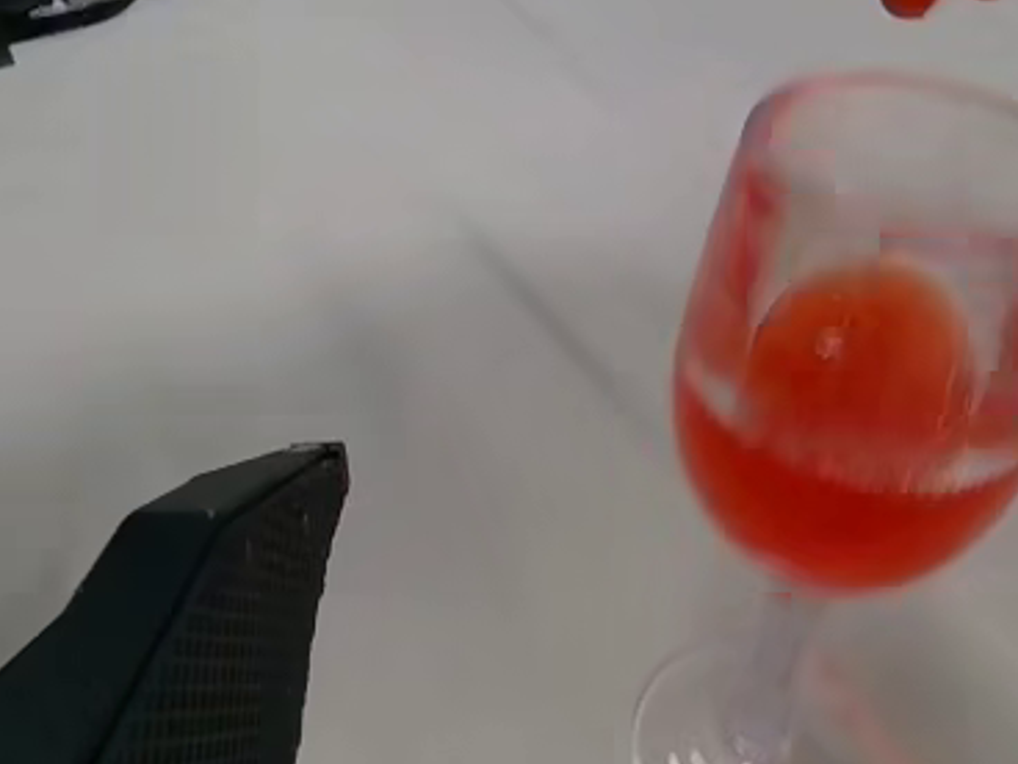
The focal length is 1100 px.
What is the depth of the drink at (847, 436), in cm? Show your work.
Actual span: about 5.2 cm
Edges: (708, 506), (976, 372)
Span in the image = sqrt((976 - 708)^2 + (506 - 372)^2) = 300 px
Distance = focal length * actual span / span in the image = 1100 * 5.2 / 300 = 19.1 cm
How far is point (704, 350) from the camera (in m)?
0.19
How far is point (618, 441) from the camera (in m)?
0.38
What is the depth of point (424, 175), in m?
0.51
